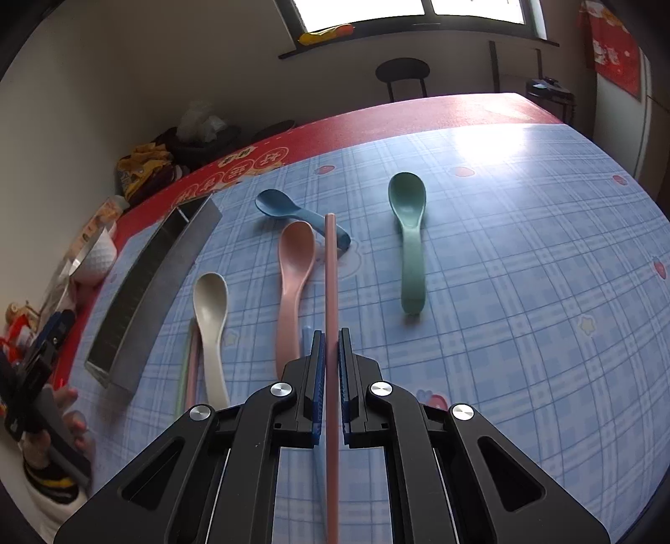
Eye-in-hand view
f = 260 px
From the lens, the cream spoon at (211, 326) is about 8.1 inches away.
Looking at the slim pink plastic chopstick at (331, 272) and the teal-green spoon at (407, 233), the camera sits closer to the slim pink plastic chopstick.
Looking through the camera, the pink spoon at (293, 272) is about 8.5 inches away.
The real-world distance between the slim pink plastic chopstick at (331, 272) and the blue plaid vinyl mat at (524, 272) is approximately 5.9 inches.
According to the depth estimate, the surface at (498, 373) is 5.0 inches from the camera.
